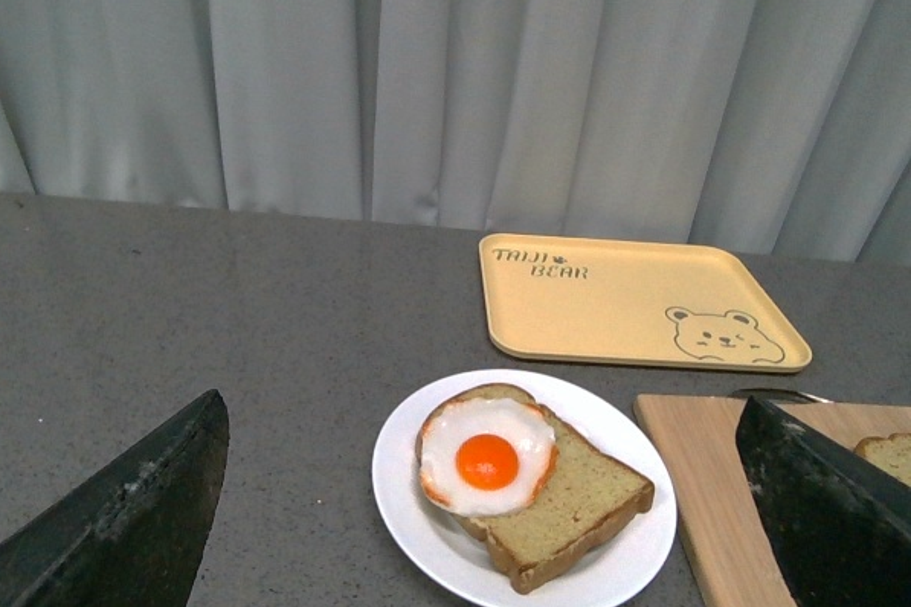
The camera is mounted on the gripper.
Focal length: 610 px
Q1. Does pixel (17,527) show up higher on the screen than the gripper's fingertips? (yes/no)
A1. no

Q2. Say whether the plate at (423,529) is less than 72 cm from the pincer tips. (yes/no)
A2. yes

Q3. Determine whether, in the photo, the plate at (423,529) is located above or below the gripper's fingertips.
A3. below

